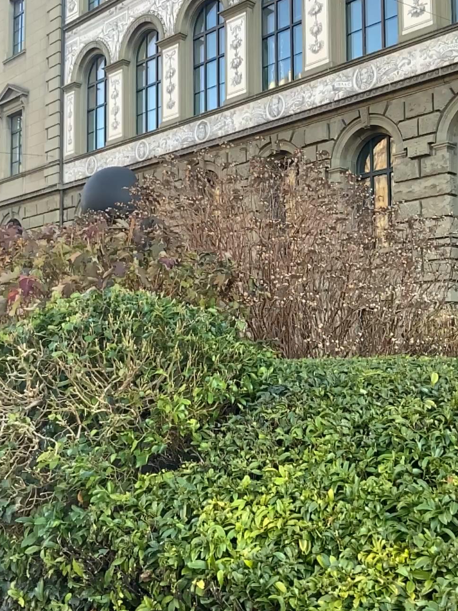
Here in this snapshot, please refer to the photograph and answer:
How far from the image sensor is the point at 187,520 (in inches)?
133

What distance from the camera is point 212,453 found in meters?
3.84

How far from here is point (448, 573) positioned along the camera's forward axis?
251 centimetres

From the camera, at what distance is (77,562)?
369cm

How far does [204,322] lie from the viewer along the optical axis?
4672 millimetres

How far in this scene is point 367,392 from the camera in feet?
12.9

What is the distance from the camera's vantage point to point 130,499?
12.1 feet

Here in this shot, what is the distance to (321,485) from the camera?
3.22 m

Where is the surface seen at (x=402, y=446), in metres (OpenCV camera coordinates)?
(0.76, 0.61, 3.27)

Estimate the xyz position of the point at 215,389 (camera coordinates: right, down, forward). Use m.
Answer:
(-0.08, 0.47, 4.29)

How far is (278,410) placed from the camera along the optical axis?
13.2ft

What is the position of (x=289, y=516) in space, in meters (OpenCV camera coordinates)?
(0.25, 0.86, 3.11)
